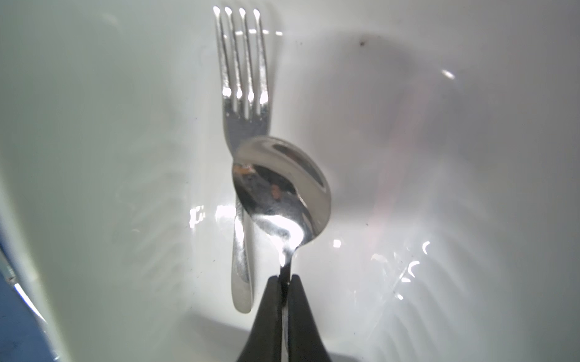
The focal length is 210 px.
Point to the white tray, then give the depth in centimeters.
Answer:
(89, 156), 6.9 centimeters

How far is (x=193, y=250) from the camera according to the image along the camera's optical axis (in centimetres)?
13.7

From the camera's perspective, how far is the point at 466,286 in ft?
0.311

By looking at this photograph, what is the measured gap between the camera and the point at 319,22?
0.080 m

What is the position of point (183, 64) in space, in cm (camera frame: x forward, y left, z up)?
(9.3, 4.9, 5.0)

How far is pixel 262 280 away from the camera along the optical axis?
0.140 metres

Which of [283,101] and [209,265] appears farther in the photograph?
[209,265]

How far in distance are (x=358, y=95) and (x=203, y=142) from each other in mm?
78

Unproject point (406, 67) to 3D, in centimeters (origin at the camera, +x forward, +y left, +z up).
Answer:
(8.1, -4.6, 4.2)

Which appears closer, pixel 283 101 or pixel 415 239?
pixel 283 101

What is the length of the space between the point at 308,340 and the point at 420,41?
10.2 cm

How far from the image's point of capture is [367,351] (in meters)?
0.151

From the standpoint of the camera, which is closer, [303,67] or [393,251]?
[303,67]

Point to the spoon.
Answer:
(282, 188)

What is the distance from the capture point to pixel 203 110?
0.327 feet

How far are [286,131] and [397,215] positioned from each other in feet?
0.230

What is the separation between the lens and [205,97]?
0.097 meters

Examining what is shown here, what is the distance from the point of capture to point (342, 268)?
128 millimetres

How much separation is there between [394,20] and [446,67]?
25mm
